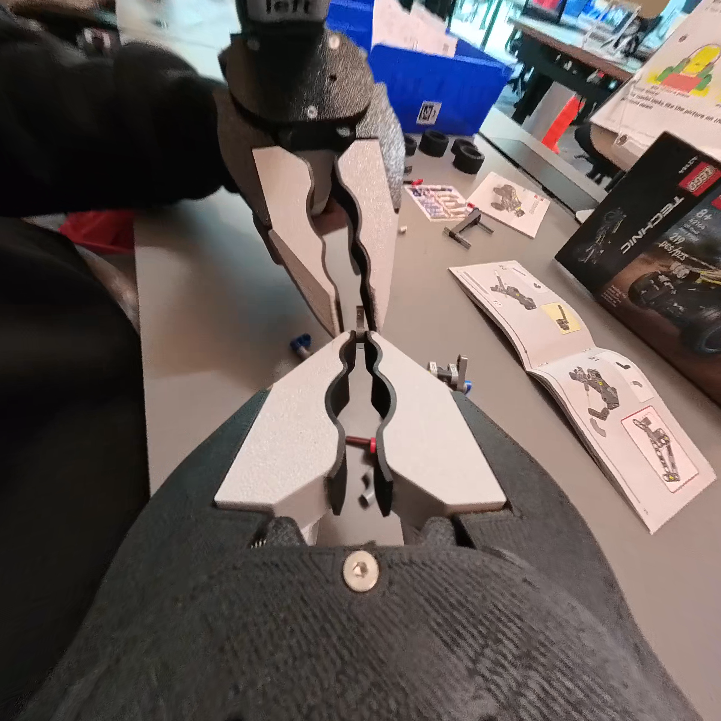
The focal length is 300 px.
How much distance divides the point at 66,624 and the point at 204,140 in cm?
28.2

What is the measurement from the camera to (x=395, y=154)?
16.2 cm

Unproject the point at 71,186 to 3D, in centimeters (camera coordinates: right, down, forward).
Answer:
(-22.4, -13.5, 23.4)

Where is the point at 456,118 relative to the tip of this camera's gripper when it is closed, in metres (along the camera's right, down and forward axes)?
(0.168, -0.412, 0.380)

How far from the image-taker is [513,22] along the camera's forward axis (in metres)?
1.677

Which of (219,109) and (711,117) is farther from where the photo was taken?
(711,117)

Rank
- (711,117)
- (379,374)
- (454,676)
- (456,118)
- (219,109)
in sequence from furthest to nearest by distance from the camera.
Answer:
1. (456,118)
2. (711,117)
3. (219,109)
4. (379,374)
5. (454,676)

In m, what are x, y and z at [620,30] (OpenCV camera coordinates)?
(1.149, -1.457, 1.334)

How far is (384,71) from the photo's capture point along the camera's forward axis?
0.420m

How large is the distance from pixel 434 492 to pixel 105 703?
0.187ft

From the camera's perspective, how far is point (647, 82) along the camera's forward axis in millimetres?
371

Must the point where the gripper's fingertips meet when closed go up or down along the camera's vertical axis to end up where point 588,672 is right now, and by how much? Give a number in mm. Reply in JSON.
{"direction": "down", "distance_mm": 56}

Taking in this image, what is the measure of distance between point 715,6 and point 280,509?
651 millimetres

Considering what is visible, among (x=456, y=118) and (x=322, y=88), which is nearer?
(x=322, y=88)

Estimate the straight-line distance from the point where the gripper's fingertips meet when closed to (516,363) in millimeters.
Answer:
182

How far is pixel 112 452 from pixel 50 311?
0.291 ft

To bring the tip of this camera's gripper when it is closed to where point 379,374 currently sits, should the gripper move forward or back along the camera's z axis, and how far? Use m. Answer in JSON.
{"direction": "back", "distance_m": 0.051}

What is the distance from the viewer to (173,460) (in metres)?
0.169

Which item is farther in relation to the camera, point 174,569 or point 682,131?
point 682,131

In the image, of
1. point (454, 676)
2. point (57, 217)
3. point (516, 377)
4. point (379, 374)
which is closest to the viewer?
point (454, 676)

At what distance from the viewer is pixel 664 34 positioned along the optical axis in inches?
94.41

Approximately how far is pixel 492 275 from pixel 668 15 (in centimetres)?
435.9

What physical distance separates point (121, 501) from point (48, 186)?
9.69 inches

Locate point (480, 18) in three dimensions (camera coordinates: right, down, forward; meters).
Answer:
(1.725, -4.917, 4.350)

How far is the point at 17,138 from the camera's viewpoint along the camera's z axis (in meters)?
0.206

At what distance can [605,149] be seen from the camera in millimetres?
400

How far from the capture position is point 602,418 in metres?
0.245
